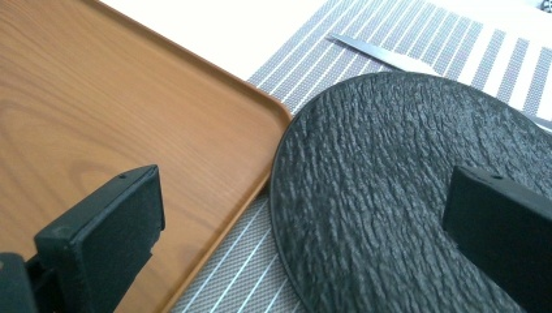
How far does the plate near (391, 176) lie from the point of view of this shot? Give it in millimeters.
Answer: 192 mm
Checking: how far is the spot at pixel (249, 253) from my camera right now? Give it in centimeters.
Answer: 17.5 cm
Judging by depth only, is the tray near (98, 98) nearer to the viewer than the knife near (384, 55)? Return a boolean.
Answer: true
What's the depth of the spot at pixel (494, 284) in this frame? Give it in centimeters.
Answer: 16.3 cm
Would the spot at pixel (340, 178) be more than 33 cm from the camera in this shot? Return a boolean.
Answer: false
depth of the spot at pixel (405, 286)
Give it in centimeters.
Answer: 15.8 cm
